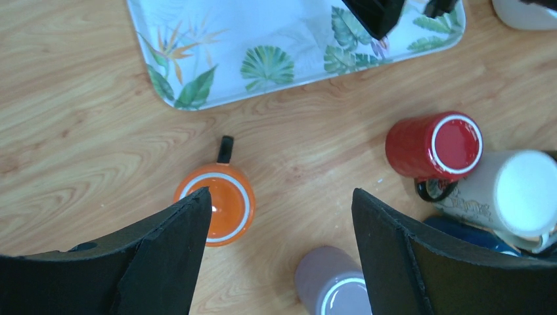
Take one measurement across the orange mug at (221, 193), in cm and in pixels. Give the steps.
Physical span ~ 7.8 cm
Edge pixels: (201, 166), (247, 229)
Apparent span = sqrt((247 - 201)**2 + (229 - 166)**2) = 78 px
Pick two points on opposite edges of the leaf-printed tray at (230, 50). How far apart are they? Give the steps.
Physical span ~ 36.6 cm
Edge pixels: (143, 55), (420, 55)
Apparent span = 420 - 143 = 277 px
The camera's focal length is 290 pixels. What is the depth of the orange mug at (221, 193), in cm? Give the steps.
Depth = focal length * physical span / apparent span = 290 * 7.8 / 78 = 29.0 cm
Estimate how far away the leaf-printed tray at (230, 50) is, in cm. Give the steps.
Depth = focal length * physical span / apparent span = 290 * 36.6 / 277 = 38.3 cm
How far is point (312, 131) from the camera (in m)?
0.390
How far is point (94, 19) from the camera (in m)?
0.340
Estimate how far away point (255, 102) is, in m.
0.376
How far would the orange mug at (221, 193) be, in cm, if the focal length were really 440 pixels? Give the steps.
Depth = focal length * physical span / apparent span = 440 * 7.8 / 78 = 44.0 cm
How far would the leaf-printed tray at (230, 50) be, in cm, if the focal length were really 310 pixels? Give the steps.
Depth = focal length * physical span / apparent span = 310 * 36.6 / 277 = 41.0 cm
